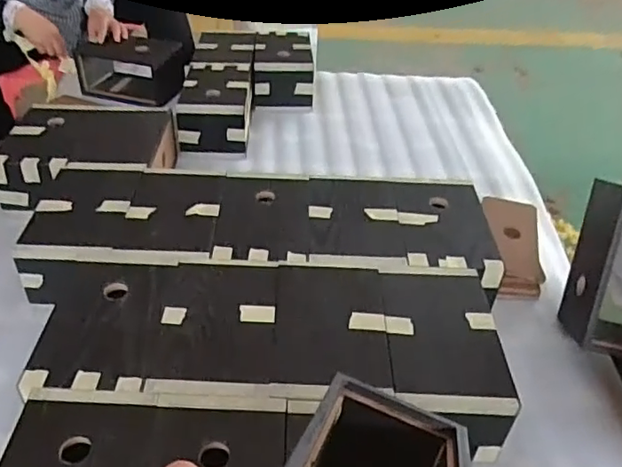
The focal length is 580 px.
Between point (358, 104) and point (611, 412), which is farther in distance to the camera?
point (358, 104)

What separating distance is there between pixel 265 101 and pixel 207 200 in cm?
58.1

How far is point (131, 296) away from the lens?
72.1 cm

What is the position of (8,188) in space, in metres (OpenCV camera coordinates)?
(-0.526, -0.078, 0.992)

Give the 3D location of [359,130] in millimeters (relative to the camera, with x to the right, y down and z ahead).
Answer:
(113, -240, 1351)

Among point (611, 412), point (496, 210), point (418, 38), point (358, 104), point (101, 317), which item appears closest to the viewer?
point (101, 317)

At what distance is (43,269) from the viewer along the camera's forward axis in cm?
80.9

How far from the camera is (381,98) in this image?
1495 millimetres

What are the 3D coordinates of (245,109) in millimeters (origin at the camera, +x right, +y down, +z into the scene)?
(-135, -255, 1192)

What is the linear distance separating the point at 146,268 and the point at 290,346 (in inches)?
9.02

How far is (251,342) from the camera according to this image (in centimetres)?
68.3

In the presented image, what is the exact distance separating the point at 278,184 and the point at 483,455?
0.501m

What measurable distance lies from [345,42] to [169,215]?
6.799 ft

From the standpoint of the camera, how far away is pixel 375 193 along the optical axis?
0.943 metres

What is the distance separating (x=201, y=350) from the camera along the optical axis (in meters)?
0.666

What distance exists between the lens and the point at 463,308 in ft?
2.438

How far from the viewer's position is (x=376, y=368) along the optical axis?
66.0 centimetres

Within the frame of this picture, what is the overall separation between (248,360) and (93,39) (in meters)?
1.148

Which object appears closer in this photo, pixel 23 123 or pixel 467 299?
pixel 467 299

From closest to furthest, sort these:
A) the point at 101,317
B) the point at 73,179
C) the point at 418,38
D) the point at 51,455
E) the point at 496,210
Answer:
1. the point at 51,455
2. the point at 101,317
3. the point at 73,179
4. the point at 496,210
5. the point at 418,38

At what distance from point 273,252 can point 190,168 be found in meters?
0.445

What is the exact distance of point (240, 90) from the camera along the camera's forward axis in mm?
1256

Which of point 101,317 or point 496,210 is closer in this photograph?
point 101,317
